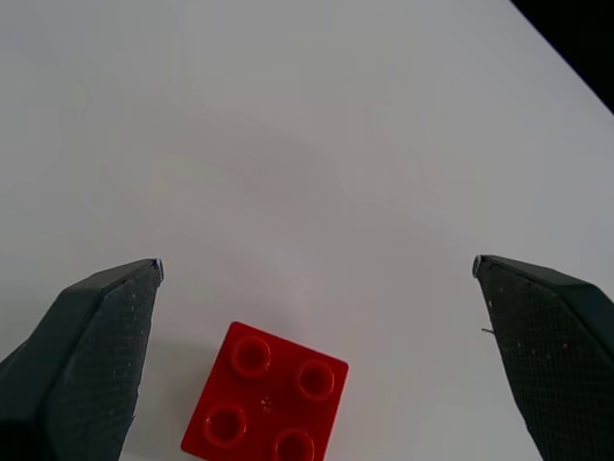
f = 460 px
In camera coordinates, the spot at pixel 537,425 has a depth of 0.078 m.
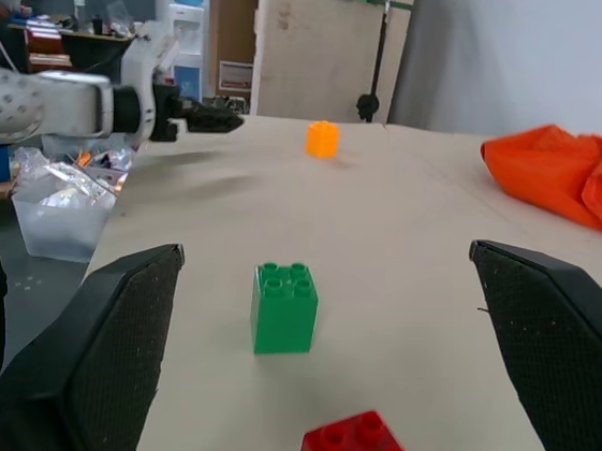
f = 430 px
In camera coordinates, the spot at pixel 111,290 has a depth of 0.073 m.
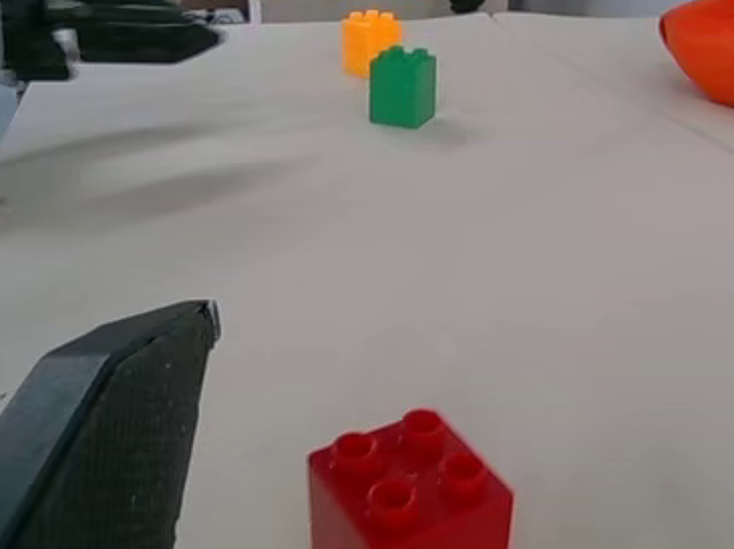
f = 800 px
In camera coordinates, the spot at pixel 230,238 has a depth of 0.343 m.
